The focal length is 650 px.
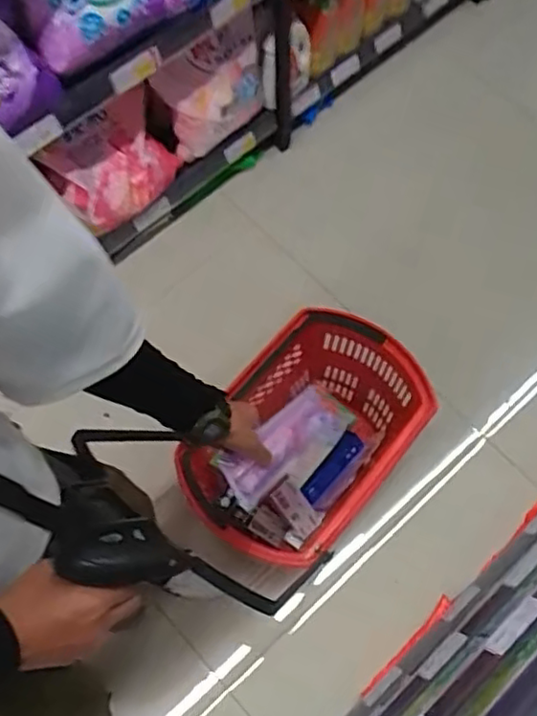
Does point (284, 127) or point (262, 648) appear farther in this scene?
point (284, 127)

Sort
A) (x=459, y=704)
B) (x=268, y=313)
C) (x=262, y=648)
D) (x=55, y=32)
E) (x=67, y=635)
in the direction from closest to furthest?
(x=67, y=635)
(x=459, y=704)
(x=55, y=32)
(x=262, y=648)
(x=268, y=313)

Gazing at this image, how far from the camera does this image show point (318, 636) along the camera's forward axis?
202.2 cm

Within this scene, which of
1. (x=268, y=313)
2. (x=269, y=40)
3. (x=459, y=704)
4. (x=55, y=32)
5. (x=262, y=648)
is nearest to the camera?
(x=459, y=704)

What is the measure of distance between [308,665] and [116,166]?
60.82 inches

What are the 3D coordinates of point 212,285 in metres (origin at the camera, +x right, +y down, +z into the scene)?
(-0.157, -0.201, 1.912)

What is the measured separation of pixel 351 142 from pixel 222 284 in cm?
53.5

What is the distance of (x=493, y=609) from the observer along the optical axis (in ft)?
3.317

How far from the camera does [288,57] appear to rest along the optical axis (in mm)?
1608

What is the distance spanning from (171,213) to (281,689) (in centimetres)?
114.3

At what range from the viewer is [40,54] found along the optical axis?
1.152m

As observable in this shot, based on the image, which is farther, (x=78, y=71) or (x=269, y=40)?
(x=269, y=40)

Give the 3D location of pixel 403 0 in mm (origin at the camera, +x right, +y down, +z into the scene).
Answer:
(346, -897, 1729)

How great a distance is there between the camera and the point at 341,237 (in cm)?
207.9

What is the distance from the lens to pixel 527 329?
2085mm

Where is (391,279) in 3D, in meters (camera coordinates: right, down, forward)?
(0.406, -0.251, 2.141)

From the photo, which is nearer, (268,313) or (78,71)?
(78,71)

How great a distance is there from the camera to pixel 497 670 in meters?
0.761

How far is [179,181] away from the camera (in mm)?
1639

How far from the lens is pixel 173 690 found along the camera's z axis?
1.255 meters

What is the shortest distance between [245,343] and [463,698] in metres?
1.346

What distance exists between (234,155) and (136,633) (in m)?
1.144

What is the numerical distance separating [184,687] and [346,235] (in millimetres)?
1390
